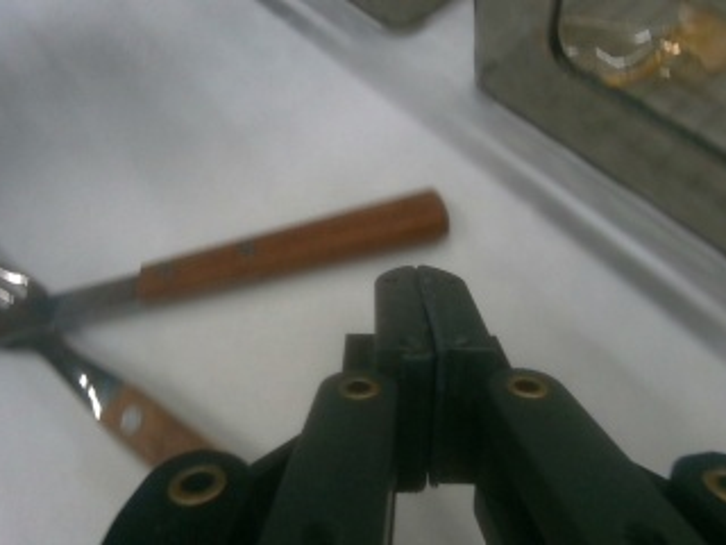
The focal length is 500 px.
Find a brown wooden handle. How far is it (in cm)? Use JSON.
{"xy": [402, 221], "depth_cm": 14.7}
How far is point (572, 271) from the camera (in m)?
0.142
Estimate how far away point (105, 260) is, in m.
0.174
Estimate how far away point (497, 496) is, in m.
0.066
